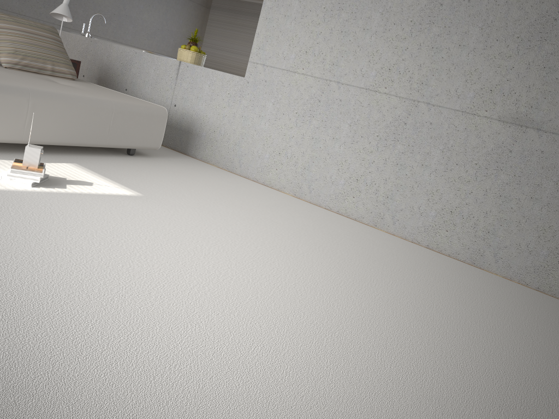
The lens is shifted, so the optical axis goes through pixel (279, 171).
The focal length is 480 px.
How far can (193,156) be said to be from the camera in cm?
548

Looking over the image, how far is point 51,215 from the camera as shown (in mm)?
2635

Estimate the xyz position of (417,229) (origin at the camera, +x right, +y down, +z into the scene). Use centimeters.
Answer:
(120, 51, 419)

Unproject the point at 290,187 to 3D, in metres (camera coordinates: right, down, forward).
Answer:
(0.11, 0.17, 4.84)

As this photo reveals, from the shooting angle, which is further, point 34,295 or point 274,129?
point 274,129

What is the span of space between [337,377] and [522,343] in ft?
4.42

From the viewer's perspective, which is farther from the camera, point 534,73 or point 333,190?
point 333,190

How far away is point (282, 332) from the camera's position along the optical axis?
79.4 inches

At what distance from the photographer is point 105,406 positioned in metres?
1.34

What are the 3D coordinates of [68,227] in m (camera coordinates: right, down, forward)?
(-1.11, 0.30, 2.53)

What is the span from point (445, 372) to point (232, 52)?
355 inches

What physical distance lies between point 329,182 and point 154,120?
1807 millimetres

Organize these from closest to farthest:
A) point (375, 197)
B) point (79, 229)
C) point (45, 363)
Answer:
point (45, 363) → point (79, 229) → point (375, 197)

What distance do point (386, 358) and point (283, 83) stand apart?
3324mm

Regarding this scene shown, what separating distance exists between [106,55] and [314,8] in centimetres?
300

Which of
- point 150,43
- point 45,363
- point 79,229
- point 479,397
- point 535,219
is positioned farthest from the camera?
point 150,43

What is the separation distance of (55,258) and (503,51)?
11.5 feet

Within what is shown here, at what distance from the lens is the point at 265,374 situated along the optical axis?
66.4 inches

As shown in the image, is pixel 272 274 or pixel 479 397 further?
pixel 272 274

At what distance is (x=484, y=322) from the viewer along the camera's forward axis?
2.74m

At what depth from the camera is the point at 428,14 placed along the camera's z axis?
4132 mm

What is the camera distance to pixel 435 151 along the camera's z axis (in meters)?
4.10

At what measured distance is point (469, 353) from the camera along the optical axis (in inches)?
90.2
